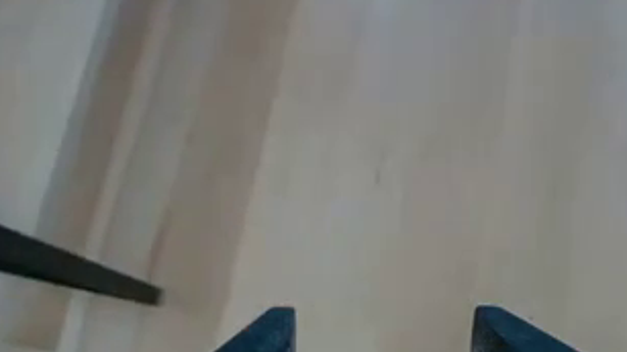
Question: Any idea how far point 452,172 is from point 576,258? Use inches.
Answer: around 3.4in

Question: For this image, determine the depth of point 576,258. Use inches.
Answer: around 14.8in

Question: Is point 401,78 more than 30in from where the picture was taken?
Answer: no

